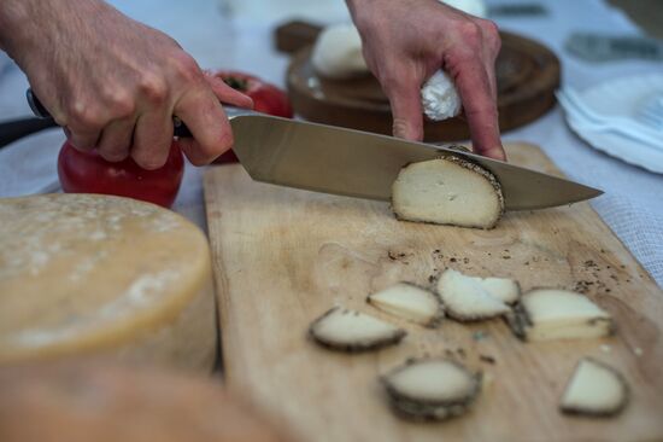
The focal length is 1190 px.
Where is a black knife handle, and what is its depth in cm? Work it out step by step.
Location: (46, 115)
Edge pixels: (30, 106), (189, 131)
Apparent size = sqrt((189 - 30)^2 + (131 - 106)^2) = 161 px
Actual size: about 9.2 cm
Distance from the camera = focal length * actual size / apparent size = 1190 * 9.2 / 161 = 68.0 cm
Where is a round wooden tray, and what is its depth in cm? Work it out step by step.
Location: (374, 106)
Edge pixels: (292, 102), (557, 85)
Apparent size = sqrt((557 - 292)^2 + (102 - 85)^2) = 266 px
Actual size: about 19.6 cm
Distance from the camera = focal length * actual size / apparent size = 1190 * 19.6 / 266 = 87.7 cm
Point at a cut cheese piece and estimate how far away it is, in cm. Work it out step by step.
Location: (447, 193)
Edge pixels: (392, 187), (503, 199)
Apparent size = sqrt((503 - 392)^2 + (199 - 187)^2) = 112 px
Actual size: about 6.7 cm
Distance from the camera = focal length * actual size / apparent size = 1190 * 6.7 / 112 = 71.2 cm
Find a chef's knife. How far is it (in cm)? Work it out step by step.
Location: (361, 158)
Edge pixels: (33, 110), (602, 192)
Apparent size = sqrt((602 - 33)^2 + (192 - 110)^2) = 575 px
Actual size: about 34.6 cm
Distance from the camera = focal length * actual size / apparent size = 1190 * 34.6 / 575 = 71.6 cm
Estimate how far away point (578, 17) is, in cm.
112.7
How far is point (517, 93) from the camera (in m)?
0.88
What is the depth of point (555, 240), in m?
0.71
